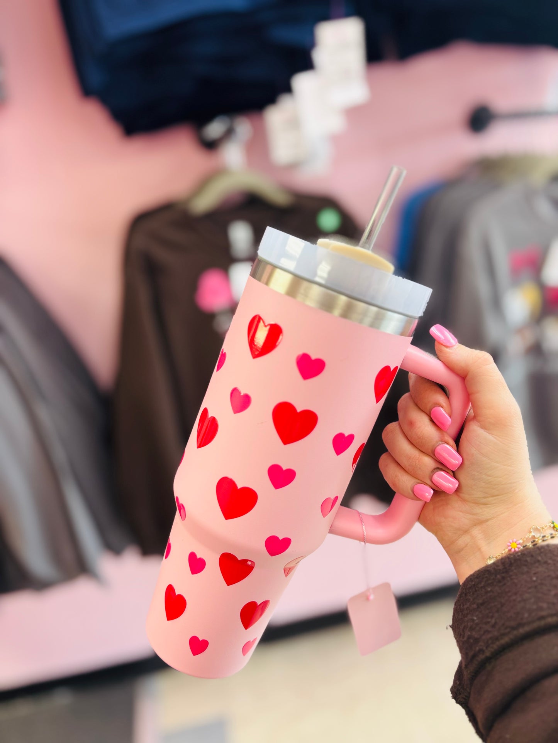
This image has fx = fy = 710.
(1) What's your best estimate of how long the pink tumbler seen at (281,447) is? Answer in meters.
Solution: 0.257 meters.
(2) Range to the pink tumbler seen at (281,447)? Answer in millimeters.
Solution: 404 millimeters.
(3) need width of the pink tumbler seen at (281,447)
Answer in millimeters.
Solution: 138 millimeters.
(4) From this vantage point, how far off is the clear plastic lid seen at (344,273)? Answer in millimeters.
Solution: 390 millimeters.
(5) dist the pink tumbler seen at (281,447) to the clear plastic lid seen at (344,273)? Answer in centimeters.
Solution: 10.4 centimeters.
